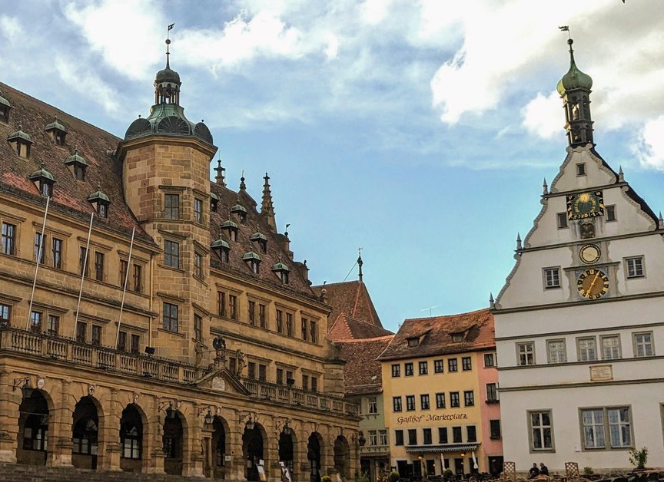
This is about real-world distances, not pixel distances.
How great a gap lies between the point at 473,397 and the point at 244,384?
23.1 meters

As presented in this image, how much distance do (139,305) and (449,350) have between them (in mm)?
28798

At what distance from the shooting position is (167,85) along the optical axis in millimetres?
59442

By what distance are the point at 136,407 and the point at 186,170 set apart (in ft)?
47.7

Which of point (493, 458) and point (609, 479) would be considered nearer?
point (609, 479)

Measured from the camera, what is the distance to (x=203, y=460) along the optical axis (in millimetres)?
51279

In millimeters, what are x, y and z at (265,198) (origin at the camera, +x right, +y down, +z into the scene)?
(-4743, -3040, 73880)

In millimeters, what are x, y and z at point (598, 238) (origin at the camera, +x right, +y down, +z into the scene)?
(14380, -154, 56879)

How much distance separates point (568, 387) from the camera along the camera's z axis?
5634 centimetres

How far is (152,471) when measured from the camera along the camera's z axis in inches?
1853

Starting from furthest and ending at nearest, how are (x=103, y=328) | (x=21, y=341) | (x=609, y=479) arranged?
(x=103, y=328) → (x=21, y=341) → (x=609, y=479)

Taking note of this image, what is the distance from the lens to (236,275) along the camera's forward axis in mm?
61800

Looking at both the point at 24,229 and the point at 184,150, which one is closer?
the point at 24,229

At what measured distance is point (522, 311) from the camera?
191 feet

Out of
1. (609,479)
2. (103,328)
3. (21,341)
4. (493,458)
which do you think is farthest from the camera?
(493,458)

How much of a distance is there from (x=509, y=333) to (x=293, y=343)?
15457mm

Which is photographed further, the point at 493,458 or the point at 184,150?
the point at 493,458

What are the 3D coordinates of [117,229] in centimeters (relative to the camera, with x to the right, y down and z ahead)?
(-1093, -56, 5248)

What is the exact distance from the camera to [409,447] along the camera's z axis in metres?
75.8

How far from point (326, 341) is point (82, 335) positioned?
2597 cm

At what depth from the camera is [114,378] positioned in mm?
45692

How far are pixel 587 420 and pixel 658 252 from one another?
957 centimetres

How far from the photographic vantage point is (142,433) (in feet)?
158
